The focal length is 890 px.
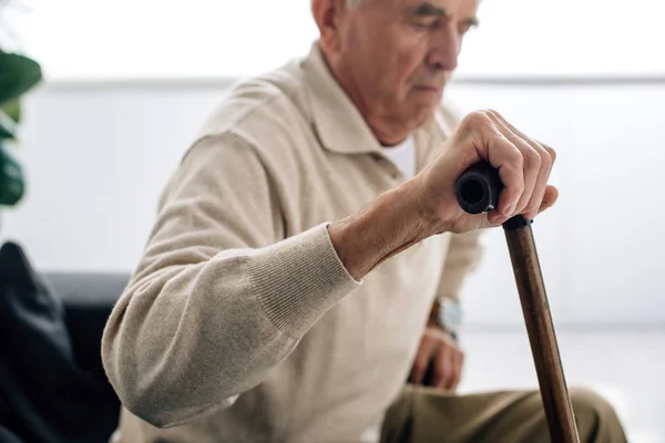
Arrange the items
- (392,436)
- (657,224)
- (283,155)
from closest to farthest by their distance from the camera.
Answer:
(283,155) < (392,436) < (657,224)

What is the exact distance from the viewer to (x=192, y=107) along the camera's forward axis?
256cm

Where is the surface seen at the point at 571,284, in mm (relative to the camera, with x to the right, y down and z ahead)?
(590, 155, 2203)

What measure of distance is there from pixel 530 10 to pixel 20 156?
1590 millimetres

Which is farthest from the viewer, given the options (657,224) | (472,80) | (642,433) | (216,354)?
(472,80)

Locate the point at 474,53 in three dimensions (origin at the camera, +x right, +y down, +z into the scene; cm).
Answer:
(32, -38, 200)

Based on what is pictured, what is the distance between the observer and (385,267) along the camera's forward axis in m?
0.96

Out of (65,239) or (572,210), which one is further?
(65,239)

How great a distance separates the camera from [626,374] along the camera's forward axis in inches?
74.6

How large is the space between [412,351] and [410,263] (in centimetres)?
12

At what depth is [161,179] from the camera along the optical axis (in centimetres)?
257

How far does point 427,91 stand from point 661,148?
3.85 feet

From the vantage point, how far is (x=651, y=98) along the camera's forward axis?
2.13 meters

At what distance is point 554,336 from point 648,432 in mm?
1082

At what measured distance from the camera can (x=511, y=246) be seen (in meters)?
0.63

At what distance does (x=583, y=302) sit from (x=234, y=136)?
1.55 meters

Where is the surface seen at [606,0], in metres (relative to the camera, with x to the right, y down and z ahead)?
(0.57, -0.46, 1.86)

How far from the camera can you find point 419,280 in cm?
102

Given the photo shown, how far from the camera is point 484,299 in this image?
2305 mm

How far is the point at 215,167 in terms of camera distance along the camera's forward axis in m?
0.79

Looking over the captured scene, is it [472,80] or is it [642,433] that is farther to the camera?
[472,80]

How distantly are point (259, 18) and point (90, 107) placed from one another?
0.66 m

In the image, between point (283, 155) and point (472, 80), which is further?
point (472, 80)
